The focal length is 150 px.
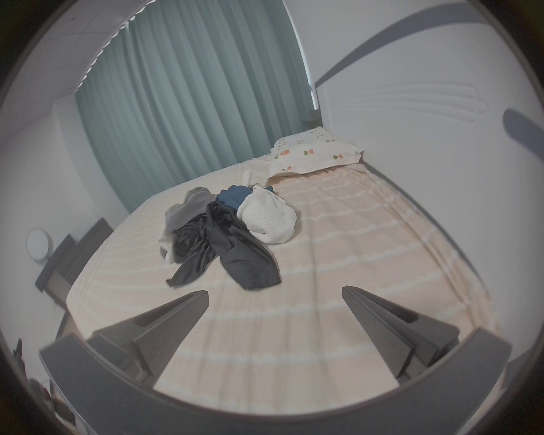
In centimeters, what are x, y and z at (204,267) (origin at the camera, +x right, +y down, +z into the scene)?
(-17.6, 13.1, 35.5)

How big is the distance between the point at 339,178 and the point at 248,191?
13.89 inches

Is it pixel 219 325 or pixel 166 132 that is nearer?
pixel 219 325

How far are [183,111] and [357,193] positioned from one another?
177.1 centimetres

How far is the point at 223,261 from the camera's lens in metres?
0.33

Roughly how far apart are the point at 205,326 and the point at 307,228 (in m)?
0.32

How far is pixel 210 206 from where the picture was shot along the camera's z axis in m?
0.37

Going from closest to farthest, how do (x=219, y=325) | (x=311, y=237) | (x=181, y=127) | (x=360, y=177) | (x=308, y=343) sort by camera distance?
(x=308, y=343), (x=219, y=325), (x=311, y=237), (x=360, y=177), (x=181, y=127)

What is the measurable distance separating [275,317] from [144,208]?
1.57 metres

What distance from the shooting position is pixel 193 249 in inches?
15.72

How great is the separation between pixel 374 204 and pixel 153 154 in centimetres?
225.4

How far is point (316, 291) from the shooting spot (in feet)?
0.78

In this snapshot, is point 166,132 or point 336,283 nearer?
point 336,283

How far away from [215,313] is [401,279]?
14.07 inches

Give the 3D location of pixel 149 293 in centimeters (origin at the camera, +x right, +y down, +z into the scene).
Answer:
(-36.3, 22.6, 32.8)

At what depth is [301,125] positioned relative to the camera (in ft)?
4.38

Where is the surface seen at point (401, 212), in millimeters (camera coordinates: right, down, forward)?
(328, -14, 298)

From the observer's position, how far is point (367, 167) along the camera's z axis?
49.6cm

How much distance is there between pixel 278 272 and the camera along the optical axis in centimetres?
29.3

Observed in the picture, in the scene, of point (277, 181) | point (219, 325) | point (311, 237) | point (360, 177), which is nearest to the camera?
point (219, 325)

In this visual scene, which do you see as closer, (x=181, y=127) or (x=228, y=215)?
(x=228, y=215)

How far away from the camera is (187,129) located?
132.5 centimetres

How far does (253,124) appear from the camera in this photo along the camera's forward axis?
130.6 cm
